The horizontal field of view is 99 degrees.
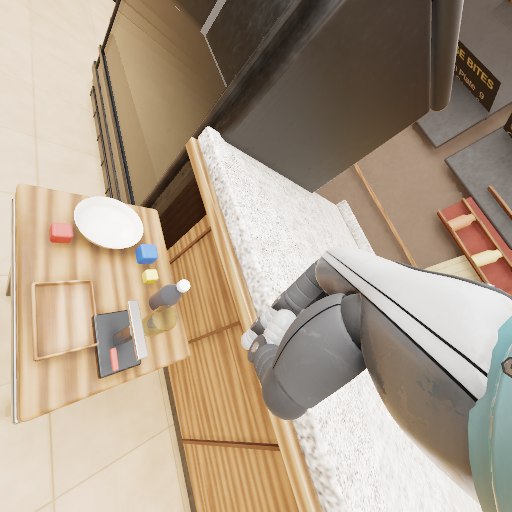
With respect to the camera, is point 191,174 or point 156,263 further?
point 191,174

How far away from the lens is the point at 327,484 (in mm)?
526

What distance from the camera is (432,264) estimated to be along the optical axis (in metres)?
3.597

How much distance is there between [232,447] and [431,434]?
1.275m

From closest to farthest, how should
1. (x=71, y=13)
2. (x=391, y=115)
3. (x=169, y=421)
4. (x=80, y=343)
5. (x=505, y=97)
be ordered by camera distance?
(x=80, y=343) < (x=391, y=115) < (x=169, y=421) < (x=71, y=13) < (x=505, y=97)

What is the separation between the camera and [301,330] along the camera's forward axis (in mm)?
85

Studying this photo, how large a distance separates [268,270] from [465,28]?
5.321 m

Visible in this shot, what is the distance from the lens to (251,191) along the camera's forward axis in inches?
34.20

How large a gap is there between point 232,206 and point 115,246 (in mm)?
400

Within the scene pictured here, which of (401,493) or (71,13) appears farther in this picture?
(71,13)

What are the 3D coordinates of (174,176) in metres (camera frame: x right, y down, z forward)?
(-0.412, -0.402, 1.094)

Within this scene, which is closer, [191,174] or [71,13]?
[191,174]

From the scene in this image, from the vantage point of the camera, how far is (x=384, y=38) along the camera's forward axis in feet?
2.387

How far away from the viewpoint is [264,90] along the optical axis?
76.2 centimetres

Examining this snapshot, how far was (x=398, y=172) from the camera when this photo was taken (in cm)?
392.5

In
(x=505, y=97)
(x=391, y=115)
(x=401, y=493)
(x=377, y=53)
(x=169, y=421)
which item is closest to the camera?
(x=401, y=493)

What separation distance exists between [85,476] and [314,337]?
152.7 centimetres

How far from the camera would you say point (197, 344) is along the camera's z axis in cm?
117.3

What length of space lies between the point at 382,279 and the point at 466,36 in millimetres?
5545

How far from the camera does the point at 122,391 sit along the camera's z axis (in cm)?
119.5

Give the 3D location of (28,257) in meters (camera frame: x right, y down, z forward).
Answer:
(-0.572, 0.004, 0.545)

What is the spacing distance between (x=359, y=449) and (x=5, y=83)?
9.108 feet

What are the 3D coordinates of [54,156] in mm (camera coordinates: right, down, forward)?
(-1385, -684, 1488)
